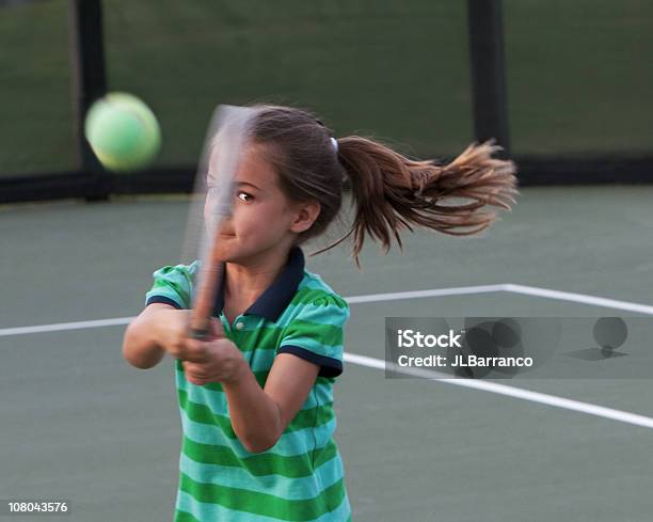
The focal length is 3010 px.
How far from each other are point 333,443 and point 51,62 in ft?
45.9

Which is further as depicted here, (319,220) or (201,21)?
(201,21)

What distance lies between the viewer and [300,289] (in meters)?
5.11

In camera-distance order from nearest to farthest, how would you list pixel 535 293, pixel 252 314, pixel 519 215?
pixel 252 314 < pixel 535 293 < pixel 519 215

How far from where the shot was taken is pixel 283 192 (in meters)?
4.96

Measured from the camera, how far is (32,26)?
62.0ft

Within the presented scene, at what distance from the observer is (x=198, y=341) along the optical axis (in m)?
3.75

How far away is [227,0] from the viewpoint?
19016mm

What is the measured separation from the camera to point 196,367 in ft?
12.9

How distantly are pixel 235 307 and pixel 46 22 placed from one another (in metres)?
14.1

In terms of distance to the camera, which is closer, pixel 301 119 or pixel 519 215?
pixel 301 119

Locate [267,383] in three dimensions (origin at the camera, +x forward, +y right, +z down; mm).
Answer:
(4758, -94, 194)

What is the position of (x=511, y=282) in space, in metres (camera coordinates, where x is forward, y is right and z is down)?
(14.20, 0.87, 0.10)

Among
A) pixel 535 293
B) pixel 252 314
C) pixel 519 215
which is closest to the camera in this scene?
pixel 252 314

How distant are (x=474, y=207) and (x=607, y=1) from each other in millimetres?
12832

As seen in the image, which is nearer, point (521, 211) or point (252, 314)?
point (252, 314)

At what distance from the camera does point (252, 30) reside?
19109mm

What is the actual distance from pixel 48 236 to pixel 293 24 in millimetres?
2535

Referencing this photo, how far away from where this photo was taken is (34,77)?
1902 cm

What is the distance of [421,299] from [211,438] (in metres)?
8.65

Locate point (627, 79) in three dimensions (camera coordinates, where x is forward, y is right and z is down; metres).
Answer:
(18.78, 1.88, -1.13)

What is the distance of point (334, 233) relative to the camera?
597cm

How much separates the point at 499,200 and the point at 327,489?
3.89ft
